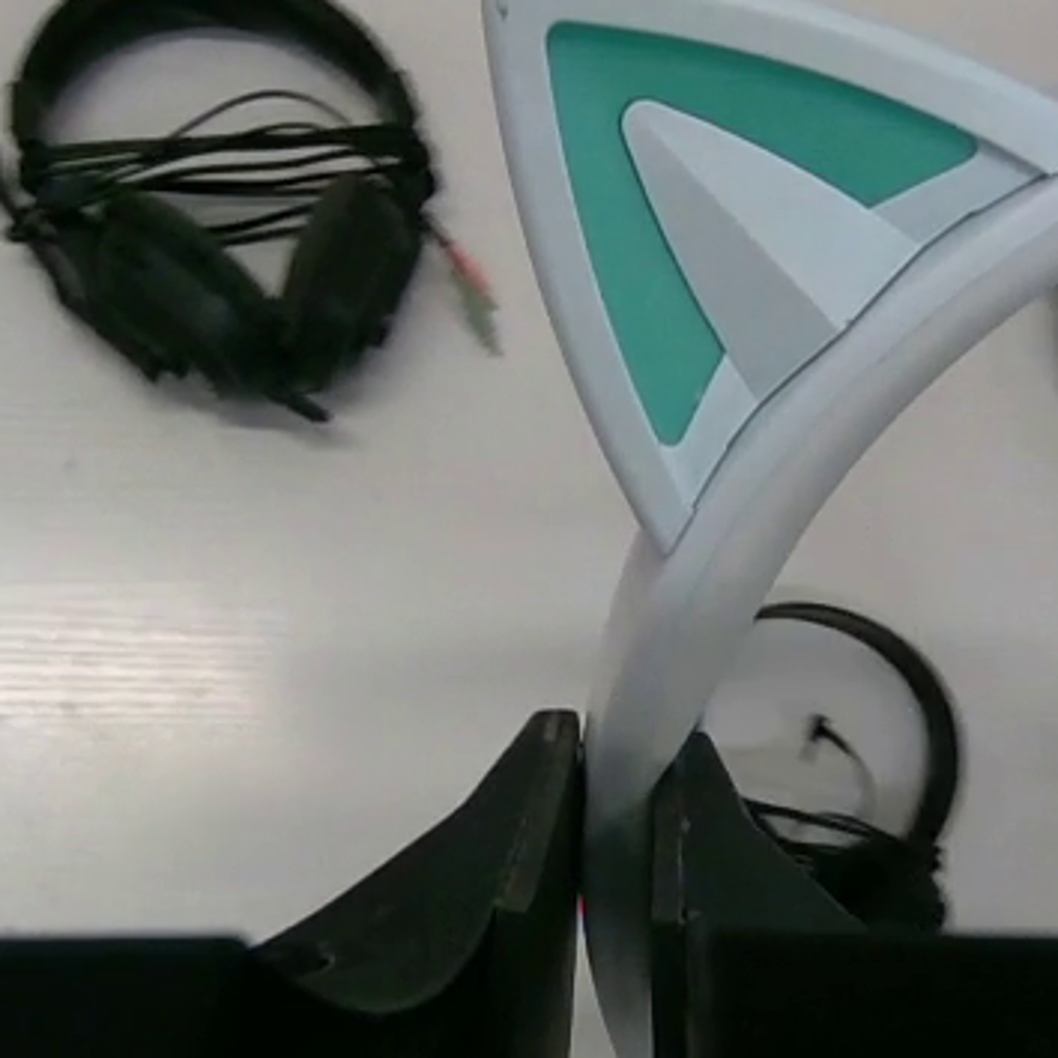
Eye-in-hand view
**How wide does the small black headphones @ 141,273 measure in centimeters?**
approximately 17.8 centimeters

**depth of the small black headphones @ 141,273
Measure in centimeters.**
approximately 42.4 centimeters

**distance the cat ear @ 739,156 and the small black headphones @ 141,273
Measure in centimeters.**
approximately 38.9 centimeters

